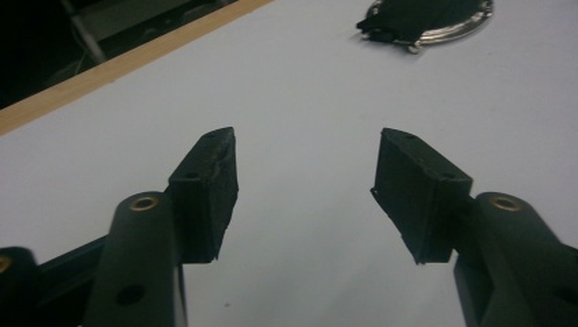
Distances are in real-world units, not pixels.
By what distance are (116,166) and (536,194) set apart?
0.963 feet

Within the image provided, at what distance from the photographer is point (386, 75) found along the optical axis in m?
0.28

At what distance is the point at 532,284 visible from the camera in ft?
0.17

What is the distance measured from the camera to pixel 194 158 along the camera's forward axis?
3.48 inches

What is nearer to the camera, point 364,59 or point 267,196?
point 267,196

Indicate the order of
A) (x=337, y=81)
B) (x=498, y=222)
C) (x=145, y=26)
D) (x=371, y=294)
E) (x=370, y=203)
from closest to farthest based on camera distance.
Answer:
(x=498, y=222) < (x=371, y=294) < (x=370, y=203) < (x=337, y=81) < (x=145, y=26)

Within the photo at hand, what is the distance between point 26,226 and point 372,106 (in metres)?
0.27

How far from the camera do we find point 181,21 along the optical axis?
1777 millimetres

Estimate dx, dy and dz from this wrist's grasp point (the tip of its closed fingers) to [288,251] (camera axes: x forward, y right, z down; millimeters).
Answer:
(64, -5, 56)

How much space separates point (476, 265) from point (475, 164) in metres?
0.16

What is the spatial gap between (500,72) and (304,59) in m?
0.18

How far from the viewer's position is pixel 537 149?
205mm

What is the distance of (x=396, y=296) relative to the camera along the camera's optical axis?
0.15m

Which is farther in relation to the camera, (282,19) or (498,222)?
(282,19)

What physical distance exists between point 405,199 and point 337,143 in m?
0.14

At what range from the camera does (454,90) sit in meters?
0.26

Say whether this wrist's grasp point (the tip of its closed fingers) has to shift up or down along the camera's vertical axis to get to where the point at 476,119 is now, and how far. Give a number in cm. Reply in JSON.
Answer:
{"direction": "up", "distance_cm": 3.0}

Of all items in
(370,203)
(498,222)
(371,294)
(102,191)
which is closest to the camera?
(498,222)

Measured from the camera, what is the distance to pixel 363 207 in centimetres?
18.7

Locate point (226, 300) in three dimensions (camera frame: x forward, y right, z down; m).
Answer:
(0.156, -0.033, 0.072)

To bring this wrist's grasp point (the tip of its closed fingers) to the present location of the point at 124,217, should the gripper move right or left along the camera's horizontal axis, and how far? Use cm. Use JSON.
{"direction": "left", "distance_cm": 4.4}

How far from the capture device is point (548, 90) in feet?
0.80

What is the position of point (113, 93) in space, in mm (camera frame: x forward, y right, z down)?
(306, -182, -73)

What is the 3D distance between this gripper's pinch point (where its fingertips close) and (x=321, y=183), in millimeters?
99

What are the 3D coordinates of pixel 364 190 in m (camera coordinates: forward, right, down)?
(0.196, 0.050, 0.017)

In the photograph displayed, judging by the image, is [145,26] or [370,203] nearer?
[370,203]

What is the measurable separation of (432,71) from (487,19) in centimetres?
13.0
